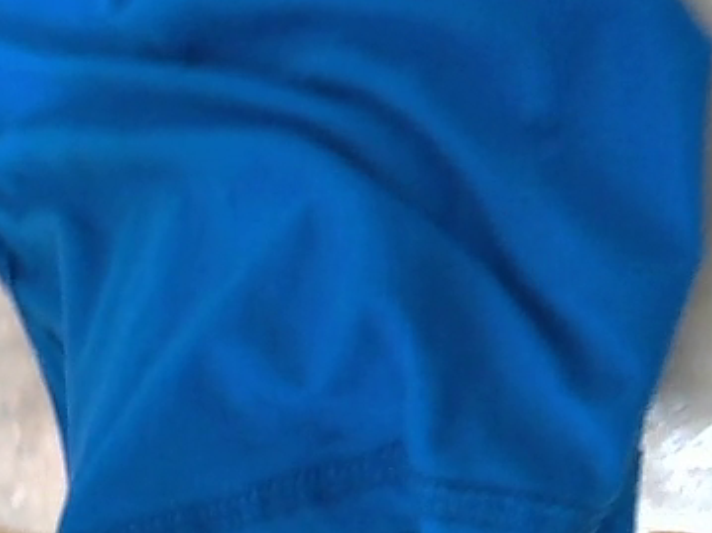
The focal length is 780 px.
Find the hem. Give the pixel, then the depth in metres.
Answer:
[350, 500], 0.172 metres

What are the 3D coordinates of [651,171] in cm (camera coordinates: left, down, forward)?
(-6.3, -2.0, 17.2)

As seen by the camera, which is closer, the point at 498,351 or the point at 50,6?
the point at 498,351

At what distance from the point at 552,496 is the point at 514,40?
107 mm

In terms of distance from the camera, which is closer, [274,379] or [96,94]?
[274,379]

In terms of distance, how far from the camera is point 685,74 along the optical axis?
0.17 meters

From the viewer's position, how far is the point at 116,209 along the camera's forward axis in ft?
1.07

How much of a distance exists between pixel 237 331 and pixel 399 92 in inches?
3.06

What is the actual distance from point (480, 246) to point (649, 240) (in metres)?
0.04

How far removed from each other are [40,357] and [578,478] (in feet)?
1.20

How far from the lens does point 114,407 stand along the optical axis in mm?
189

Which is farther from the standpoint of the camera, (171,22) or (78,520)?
(171,22)

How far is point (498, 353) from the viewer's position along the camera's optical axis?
0.17 metres

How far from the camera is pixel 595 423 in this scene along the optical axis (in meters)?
0.16

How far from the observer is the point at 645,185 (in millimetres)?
173

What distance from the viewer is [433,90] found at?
0.674ft

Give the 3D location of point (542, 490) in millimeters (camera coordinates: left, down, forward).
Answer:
(-36, 43, 152)

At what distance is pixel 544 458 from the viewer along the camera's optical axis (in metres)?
0.16
